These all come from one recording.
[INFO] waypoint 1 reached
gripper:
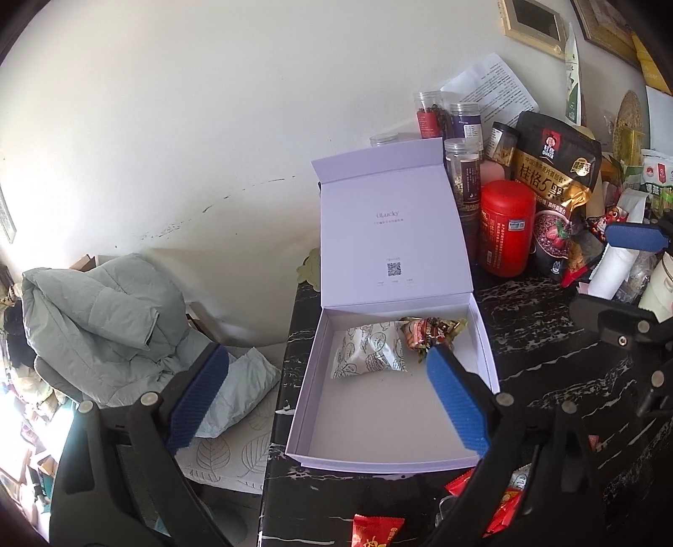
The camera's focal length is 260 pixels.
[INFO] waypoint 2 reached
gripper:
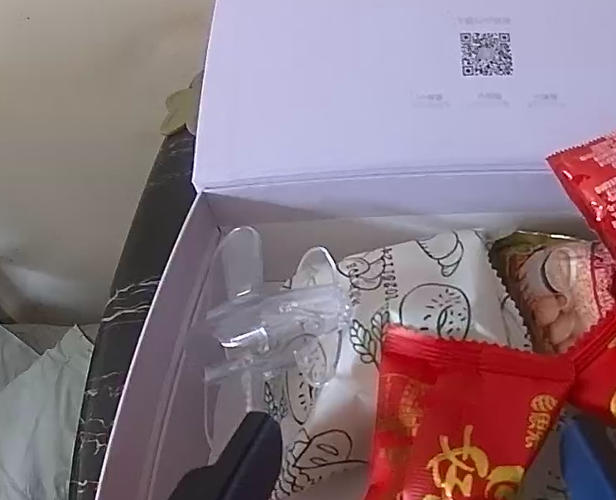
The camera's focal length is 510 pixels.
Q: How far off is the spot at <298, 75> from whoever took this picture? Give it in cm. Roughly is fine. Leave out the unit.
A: 19
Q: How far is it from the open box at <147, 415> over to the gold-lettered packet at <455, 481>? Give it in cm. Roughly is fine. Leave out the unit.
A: 9
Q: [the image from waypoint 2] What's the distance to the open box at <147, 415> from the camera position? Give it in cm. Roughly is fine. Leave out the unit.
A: 15
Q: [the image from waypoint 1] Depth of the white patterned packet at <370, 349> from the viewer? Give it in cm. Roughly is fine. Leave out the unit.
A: 31
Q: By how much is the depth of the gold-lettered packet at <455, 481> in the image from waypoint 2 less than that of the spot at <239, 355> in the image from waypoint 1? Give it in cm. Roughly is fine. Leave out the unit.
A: 69
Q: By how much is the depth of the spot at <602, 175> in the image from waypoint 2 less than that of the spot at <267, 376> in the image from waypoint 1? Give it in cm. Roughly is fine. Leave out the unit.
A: 53
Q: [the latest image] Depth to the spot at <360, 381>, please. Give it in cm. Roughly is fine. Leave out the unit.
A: 14
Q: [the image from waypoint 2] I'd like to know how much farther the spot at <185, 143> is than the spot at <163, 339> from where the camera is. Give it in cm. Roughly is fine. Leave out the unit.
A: 18
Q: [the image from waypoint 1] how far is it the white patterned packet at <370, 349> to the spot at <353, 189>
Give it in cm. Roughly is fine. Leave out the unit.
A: 26
